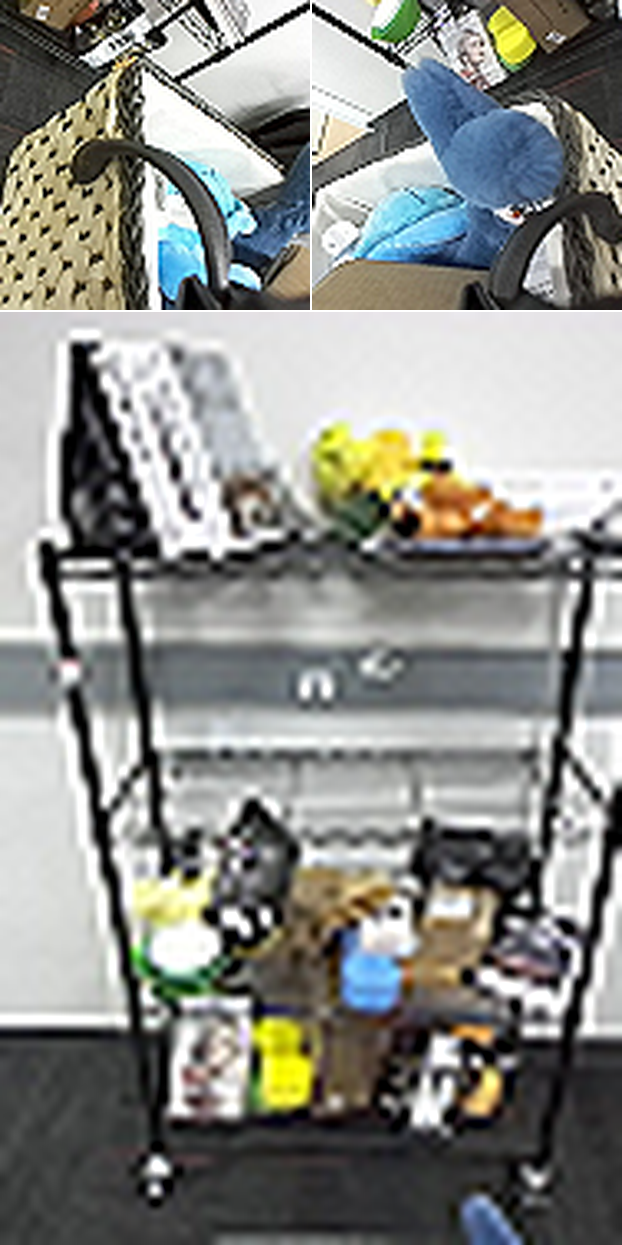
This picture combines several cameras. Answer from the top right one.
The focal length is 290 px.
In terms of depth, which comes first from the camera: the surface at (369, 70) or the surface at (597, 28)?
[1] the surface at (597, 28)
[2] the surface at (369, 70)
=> 1
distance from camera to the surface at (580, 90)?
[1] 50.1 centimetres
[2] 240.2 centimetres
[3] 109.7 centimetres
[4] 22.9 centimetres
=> 3
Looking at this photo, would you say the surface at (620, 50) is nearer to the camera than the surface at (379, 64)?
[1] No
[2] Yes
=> 2
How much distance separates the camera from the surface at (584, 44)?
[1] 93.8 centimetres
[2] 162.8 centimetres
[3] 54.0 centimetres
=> 1
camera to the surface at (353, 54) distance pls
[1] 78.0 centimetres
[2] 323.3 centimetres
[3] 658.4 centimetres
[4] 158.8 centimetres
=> 4
